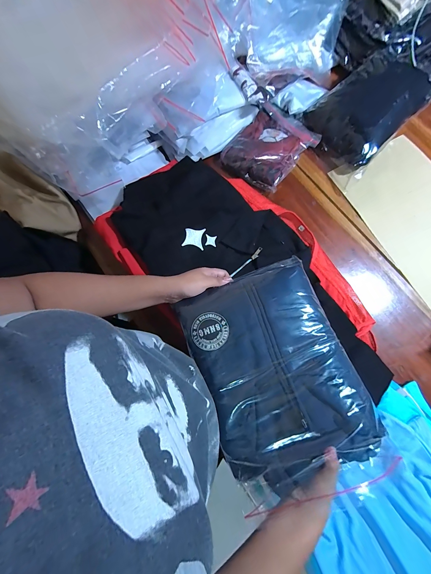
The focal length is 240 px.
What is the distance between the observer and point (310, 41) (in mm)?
650

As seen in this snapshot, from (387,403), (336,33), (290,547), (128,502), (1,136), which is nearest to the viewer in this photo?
(128,502)

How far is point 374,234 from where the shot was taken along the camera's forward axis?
2.005 ft

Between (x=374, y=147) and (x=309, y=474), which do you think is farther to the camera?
(x=374, y=147)

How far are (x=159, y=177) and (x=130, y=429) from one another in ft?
1.881

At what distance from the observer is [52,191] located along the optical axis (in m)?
0.560

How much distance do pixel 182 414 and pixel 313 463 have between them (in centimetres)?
19.6

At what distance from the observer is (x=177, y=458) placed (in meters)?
0.204

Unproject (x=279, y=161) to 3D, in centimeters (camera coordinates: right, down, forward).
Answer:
(16.3, -32.1, 61.6)

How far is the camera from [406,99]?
58.7 centimetres

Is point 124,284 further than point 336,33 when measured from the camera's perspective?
No

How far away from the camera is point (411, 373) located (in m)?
0.534

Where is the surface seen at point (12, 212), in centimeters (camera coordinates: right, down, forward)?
(-42.4, -15.5, 50.2)

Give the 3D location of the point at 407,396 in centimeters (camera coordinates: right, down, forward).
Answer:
(38.2, 21.9, 48.0)

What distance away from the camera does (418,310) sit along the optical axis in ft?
1.830

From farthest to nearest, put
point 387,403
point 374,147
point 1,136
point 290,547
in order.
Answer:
1. point 374,147
2. point 1,136
3. point 387,403
4. point 290,547

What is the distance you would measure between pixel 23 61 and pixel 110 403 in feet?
2.911

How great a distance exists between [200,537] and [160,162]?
27.99 inches

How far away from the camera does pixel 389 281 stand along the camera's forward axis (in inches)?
22.55

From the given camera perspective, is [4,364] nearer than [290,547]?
Yes

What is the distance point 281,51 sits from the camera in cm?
63.5

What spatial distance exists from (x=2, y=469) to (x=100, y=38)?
0.864 metres

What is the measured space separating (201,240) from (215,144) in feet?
0.941
